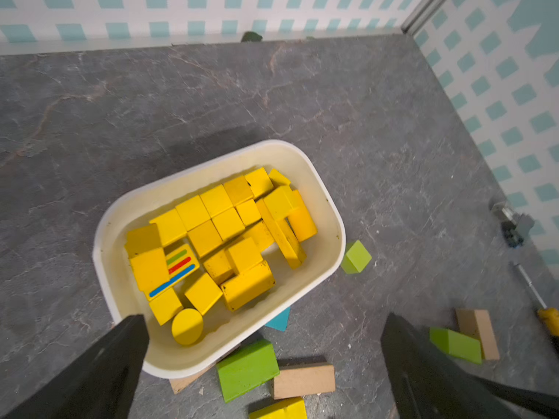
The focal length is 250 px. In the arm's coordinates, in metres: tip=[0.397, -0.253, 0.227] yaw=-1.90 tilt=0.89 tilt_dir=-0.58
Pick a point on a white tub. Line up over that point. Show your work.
White tub: pixel (171, 361)
Going straight down, the gripper lands at: (208, 310)
Offset right in the image: about -0.032 m
Offset up in the image: about -0.035 m
Image right, in the arm's axes = (cos(yaw), sin(yaw)) = (cos(-1.90), sin(-1.90)) = (-0.323, -0.946)
Image up, in the arm's axes = (-sin(yaw), cos(yaw)) = (0.946, -0.323)
Move = offset right * image right + offset up * image up = -0.032 * (-0.323, -0.946) + (-0.035) * (0.946, -0.323) = (-0.023, 0.042) m
Goal = tip + move = (0.397, -0.253) + (-0.023, 0.042) = (0.374, -0.211) m
Distance to move = sqrt((-0.023)^2 + 0.042^2) = 0.048 m
Lined up already (within 0.02 m)? 0.048 >= 0.02, so no
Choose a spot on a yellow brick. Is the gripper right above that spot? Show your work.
Yellow brick: pixel (194, 215)
Going straight down, the gripper lands at: (208, 310)
Offset right in the image: about -0.025 m
Offset up in the image: about 0.094 m
Image right, in the arm's axes = (cos(yaw), sin(yaw)) = (cos(-1.90), sin(-1.90)) = (-0.323, -0.946)
Image up, in the arm's axes = (-sin(yaw), cos(yaw)) = (0.946, -0.323)
Move = offset right * image right + offset up * image up = -0.025 * (-0.323, -0.946) + 0.094 * (0.946, -0.323) = (0.097, -0.007) m
Goal = tip + move = (0.397, -0.253) + (0.097, -0.007) = (0.494, -0.260) m
Distance to move = sqrt(0.097^2 + (-0.007)^2) = 0.097 m
Lined up (within 0.02 m)? 0.097 >= 0.02, so no
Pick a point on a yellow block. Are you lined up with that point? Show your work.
Yellow block: pixel (255, 281)
Going straight down, the gripper lands at: (208, 310)
Offset right in the image: about 0.048 m
Offset up in the image: about 0.028 m
Image right, in the arm's axes = (cos(yaw), sin(yaw)) = (cos(-1.90), sin(-1.90)) = (-0.323, -0.946)
Image up, in the arm's axes = (-sin(yaw), cos(yaw)) = (0.946, -0.323)
Move = offset right * image right + offset up * image up = 0.048 * (-0.323, -0.946) + 0.028 * (0.946, -0.323) = (0.011, -0.054) m
Goal = tip + move = (0.397, -0.253) + (0.011, -0.054) = (0.408, -0.307) m
Distance to move = sqrt(0.011^2 + (-0.054)^2) = 0.055 m
Lined up (within 0.02 m)? 0.055 >= 0.02, so no
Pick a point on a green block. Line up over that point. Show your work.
Green block: pixel (250, 367)
Going straight down, the gripper lands at: (208, 310)
Offset right in the image: about 0.044 m
Offset up in the image: about -0.049 m
Image right, in the arm's axes = (cos(yaw), sin(yaw)) = (cos(-1.90), sin(-1.90)) = (-0.323, -0.946)
Image up, in the arm's axes = (-sin(yaw), cos(yaw)) = (0.946, -0.323)
Move = offset right * image right + offset up * image up = 0.044 * (-0.323, -0.946) + (-0.049) * (0.946, -0.323) = (-0.061, -0.026) m
Goal = tip + move = (0.397, -0.253) + (-0.061, -0.026) = (0.336, -0.279) m
Distance to move = sqrt((-0.061)^2 + (-0.026)^2) = 0.066 m
Lined up already (within 0.02 m)? 0.066 >= 0.02, so no
